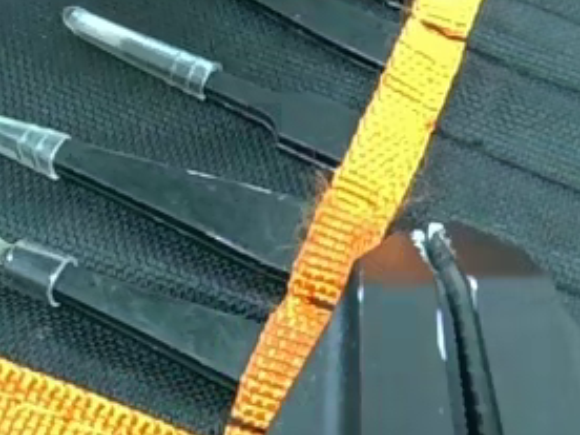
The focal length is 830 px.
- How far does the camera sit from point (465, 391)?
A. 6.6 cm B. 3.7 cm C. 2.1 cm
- A
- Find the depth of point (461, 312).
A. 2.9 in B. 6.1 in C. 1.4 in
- A
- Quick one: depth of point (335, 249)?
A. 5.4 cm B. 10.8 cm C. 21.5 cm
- B
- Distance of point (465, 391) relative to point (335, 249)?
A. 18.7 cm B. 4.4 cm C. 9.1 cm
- B
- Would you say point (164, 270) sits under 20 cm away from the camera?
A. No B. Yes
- B
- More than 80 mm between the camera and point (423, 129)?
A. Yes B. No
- A
